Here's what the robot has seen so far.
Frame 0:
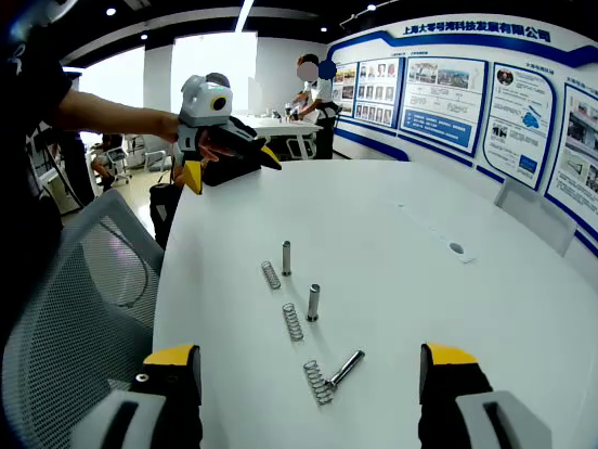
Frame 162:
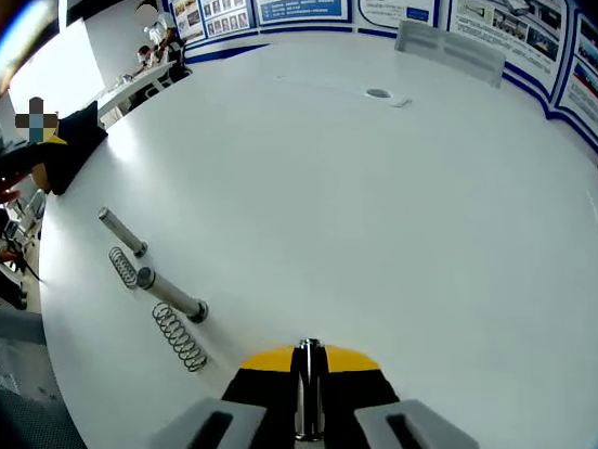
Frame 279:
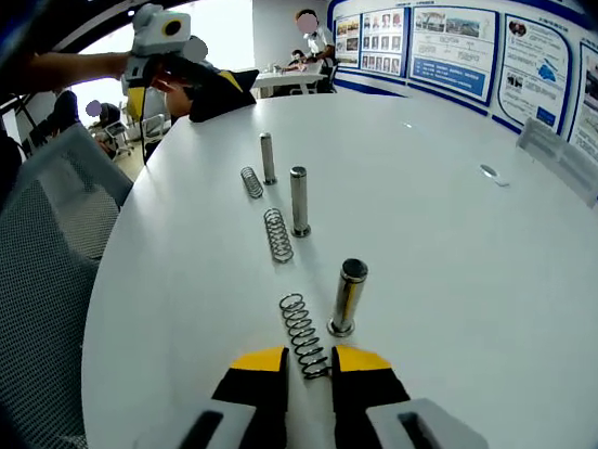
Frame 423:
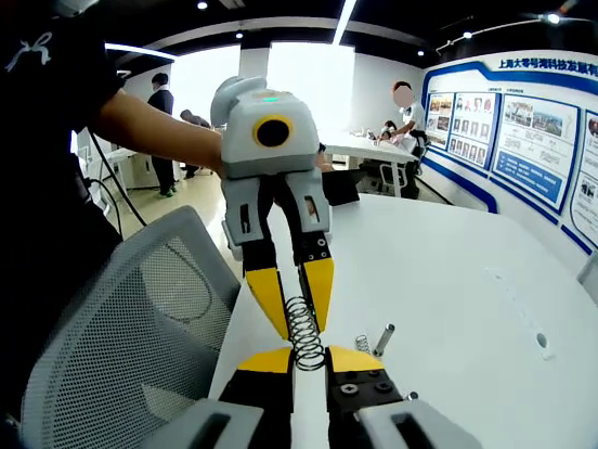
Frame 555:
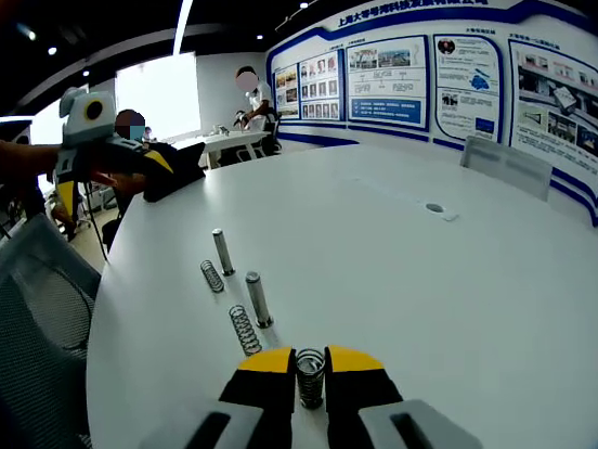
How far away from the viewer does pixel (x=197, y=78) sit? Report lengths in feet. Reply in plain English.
The estimated depth of pixel (x=197, y=78) from the camera is 12 ft.

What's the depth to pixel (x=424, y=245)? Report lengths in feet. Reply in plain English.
Measured from the camera, pixel (x=424, y=245) is 1 ft away.

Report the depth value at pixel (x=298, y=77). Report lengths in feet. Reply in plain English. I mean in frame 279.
The camera is separated from pixel (x=298, y=77) by 6 ft.

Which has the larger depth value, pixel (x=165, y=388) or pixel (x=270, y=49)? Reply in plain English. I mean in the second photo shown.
Of the two, pixel (x=165, y=388) and pixel (x=270, y=49), the farther is pixel (x=270, y=49).

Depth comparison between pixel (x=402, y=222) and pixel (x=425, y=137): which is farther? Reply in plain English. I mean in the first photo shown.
In terms of distance to the camera, between pixel (x=402, y=222) and pixel (x=425, y=137) the larger belongs to pixel (x=425, y=137).

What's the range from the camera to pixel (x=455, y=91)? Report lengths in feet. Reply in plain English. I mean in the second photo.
The z-distance from the camera to pixel (x=455, y=91) is 1 ft.

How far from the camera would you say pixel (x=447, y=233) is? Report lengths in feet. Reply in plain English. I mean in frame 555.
Pixel (x=447, y=233) is at a depth of 1 ft.

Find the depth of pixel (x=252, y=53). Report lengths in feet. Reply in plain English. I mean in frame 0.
The depth of pixel (x=252, y=53) is 12 ft.

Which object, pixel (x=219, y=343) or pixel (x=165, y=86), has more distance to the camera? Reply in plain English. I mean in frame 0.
Of pixel (x=219, y=343) and pixel (x=165, y=86), the one sitting further away is pixel (x=165, y=86).

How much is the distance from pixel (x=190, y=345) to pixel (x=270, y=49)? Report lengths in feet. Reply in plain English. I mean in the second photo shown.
A string stretched from pixel (x=190, y=345) to pixel (x=270, y=49) would measure 3 ft.

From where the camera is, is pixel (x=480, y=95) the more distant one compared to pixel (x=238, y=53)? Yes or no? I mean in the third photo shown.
No

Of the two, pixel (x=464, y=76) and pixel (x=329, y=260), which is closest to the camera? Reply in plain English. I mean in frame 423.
Pixel (x=464, y=76) and pixel (x=329, y=260) differ in depth, and the closer of them is pixel (x=329, y=260).

